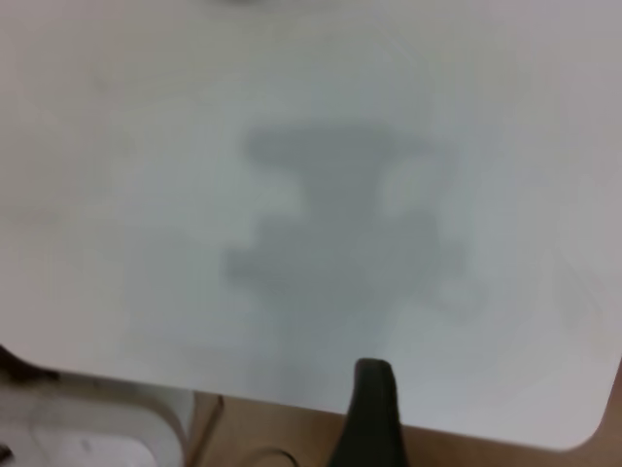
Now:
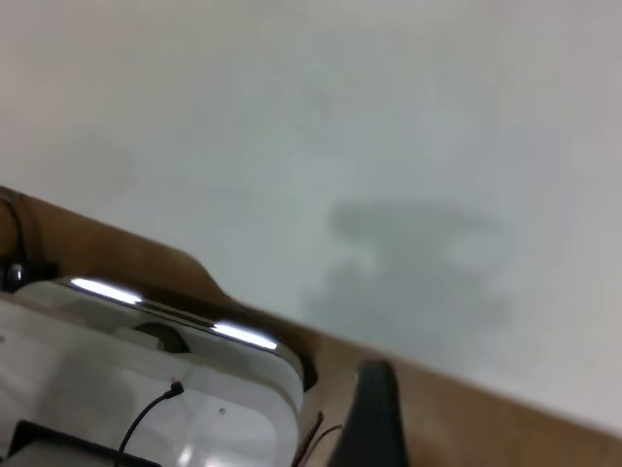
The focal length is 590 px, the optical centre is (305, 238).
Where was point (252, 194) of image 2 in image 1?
[39, 217]
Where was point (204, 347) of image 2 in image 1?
hidden
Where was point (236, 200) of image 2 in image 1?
[19, 229]
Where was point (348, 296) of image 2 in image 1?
[190, 330]
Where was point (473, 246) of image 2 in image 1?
[336, 248]
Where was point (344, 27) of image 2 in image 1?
out of view
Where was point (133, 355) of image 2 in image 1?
out of view
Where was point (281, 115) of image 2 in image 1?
[63, 107]
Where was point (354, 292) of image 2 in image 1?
[196, 325]
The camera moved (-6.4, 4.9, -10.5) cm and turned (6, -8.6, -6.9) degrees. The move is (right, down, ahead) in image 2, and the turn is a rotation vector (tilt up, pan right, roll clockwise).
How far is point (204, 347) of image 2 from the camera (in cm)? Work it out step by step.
Same point in image 1: hidden, so can't triangulate
Depth by eye ≈ 100.1 cm
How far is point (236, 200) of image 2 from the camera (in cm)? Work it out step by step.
Same point in image 1: (19, 229)
Lens distortion: small
Corrected for the turn = (19, 229) rotated by (-6, 8.6, 6.9) degrees = (121, 262)
Parallax in x = 121 - 236 = -115 px
Pixels from centre = 121 - 305 = -184 px
Depth = (focal length × move right - pixels from centre × move ahead) / parallax = (590 × (-6.4) - (-184) × (-10.5)) / (-115) = (-3776 - 1932) / (-115) = -5708 / (-115) = 49.6 cm
